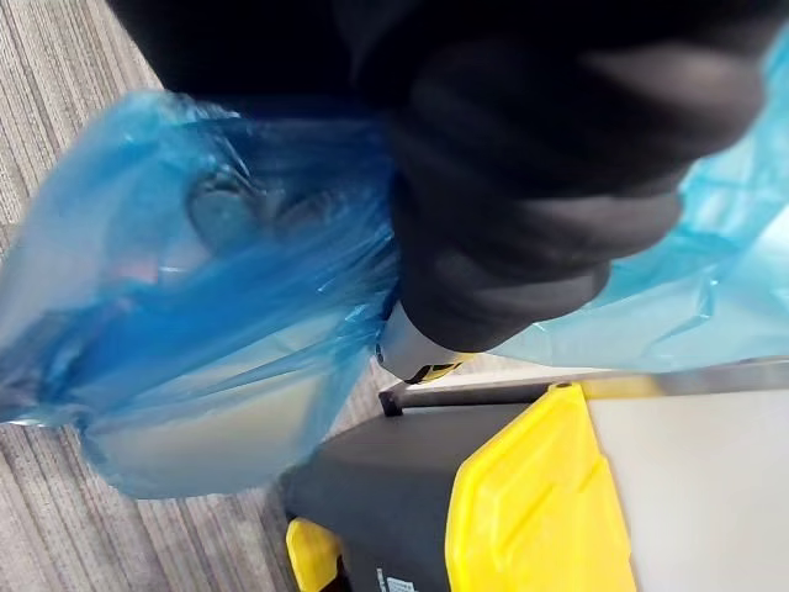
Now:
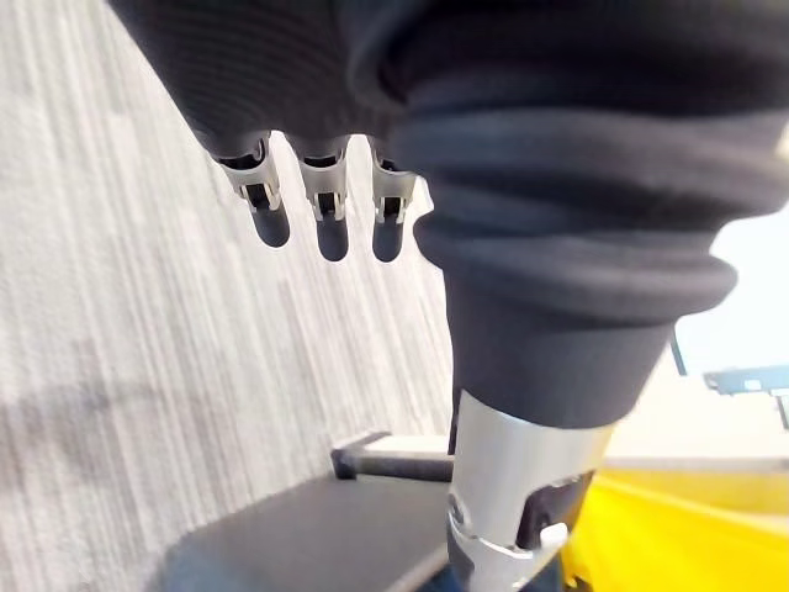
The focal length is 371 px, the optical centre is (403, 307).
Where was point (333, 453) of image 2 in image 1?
[382, 395]
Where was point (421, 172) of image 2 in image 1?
on the gripper
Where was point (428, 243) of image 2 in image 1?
on the gripper
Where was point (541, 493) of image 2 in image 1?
on the gripper
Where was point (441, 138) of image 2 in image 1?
on the gripper
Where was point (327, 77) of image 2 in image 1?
on the gripper
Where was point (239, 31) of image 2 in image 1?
on the gripper
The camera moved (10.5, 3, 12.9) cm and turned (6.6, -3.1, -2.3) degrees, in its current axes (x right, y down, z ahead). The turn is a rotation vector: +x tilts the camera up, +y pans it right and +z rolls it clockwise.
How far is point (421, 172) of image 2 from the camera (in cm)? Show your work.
In image 1: it moves with the camera, so can't triangulate
Depth: about 5.8 cm
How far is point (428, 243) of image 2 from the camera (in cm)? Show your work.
In image 1: it moves with the camera, so can't triangulate
Depth: about 6.3 cm
